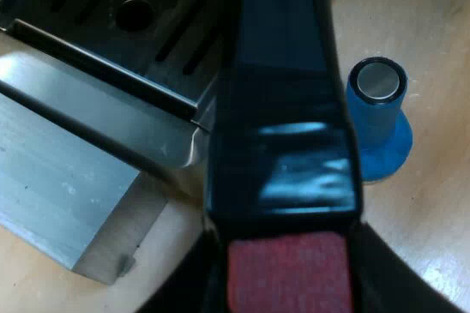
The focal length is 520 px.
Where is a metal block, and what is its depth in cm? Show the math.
Location: (52, 191)
Opposite edges: (23, 239), (79, 137)
Span in pixels = √((79 - 23)² + (239 - 137)²) = 116 px
Actual span ≈ 5.0 cm
Depth = focal length · actual span / span in pixels = 520 · 5.0 / 116 = 22.4 cm
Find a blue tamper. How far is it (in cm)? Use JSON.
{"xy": [376, 118], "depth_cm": 23.3}
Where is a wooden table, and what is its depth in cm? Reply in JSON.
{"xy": [464, 45], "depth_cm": 30.8}
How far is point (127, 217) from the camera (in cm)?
24.4
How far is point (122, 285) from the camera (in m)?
0.267
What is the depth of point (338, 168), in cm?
8.6
